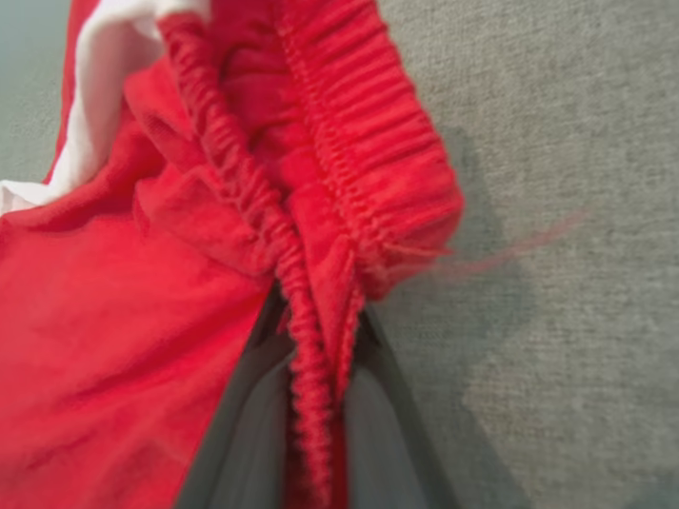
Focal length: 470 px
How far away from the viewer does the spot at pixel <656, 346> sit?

About 89 mm.

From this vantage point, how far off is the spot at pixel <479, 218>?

About 113 mm.

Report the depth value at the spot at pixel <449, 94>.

About 129 mm.

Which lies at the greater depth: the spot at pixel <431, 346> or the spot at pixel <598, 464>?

The spot at pixel <431, 346>.

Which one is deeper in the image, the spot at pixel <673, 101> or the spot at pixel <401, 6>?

The spot at pixel <401, 6>.

